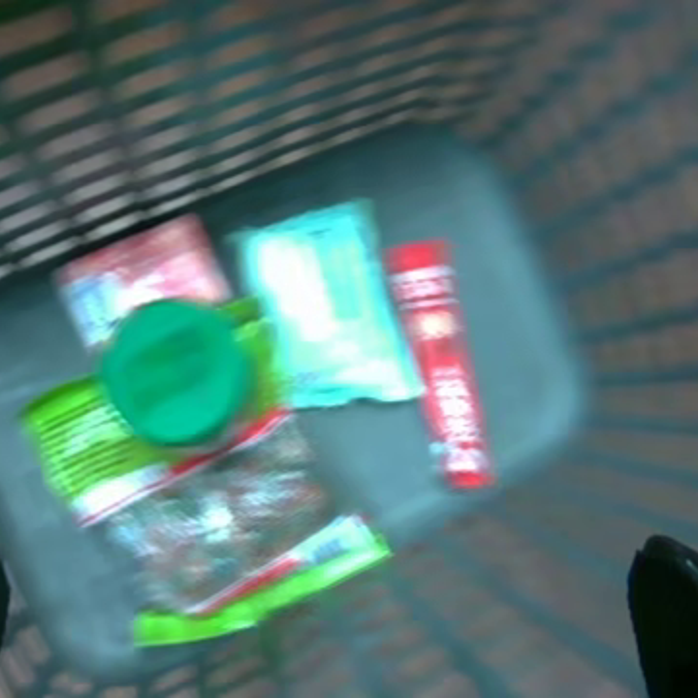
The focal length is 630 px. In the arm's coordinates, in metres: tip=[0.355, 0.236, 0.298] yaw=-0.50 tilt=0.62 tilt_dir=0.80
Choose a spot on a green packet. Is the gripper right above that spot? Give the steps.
Green packet: pixel (344, 549)
Where the gripper would land: (229, 471)
Error right in the image ~ 0.068 m
Error up in the image ~ -0.045 m
Image right, in the arm's axes = (cos(yaw), sin(yaw)) = (cos(-0.50), sin(-0.50)) = (0.878, -0.479)
Image up, in the arm's axes = (-sin(yaw), cos(yaw)) = (0.479, 0.878)
Move = error right * image right + error up * image up = 0.068 * (0.878, -0.479) + (-0.045) * (0.479, 0.878) = (0.038, -0.072) m
Target = tip + move = (0.355, 0.236) + (0.038, -0.072) = (0.393, 0.164) m
Length of the move = sqrt(0.038**2 + (-0.072)**2) = 0.081 m
Lined up (within 0.02 m)? 0.081 >= 0.02, so no
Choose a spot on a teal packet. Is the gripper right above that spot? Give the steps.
Teal packet: pixel (309, 260)
Where the gripper would land: (229, 471)
Error right in the image ~ 0.041 m
Error up in the image ~ 0.119 m
Image right, in the arm's axes = (cos(yaw), sin(yaw)) = (cos(-0.50), sin(-0.50)) = (0.878, -0.479)
Image up, in the arm's axes = (-sin(yaw), cos(yaw)) = (0.479, 0.878)
Move = error right * image right + error up * image up = 0.041 * (0.878, -0.479) + 0.119 * (0.479, 0.878) = (0.093, 0.085) m
Target = tip + move = (0.355, 0.236) + (0.093, 0.085) = (0.448, 0.321) m
Length of the move = sqrt(0.093**2 + 0.085**2) = 0.126 m
Lined up (within 0.02 m)? 0.126 >= 0.02, so no
